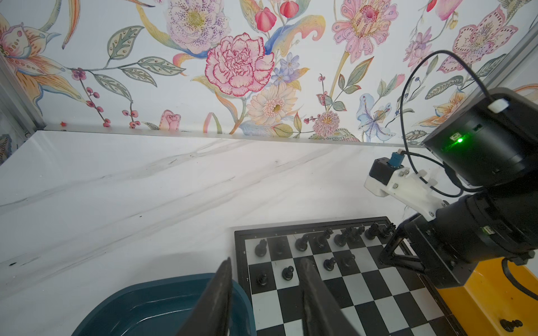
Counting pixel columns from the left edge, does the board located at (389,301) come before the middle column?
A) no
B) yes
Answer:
A
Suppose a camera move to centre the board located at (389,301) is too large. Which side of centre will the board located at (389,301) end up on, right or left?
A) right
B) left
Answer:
B
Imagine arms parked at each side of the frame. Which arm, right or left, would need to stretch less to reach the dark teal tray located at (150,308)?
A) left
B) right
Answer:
A
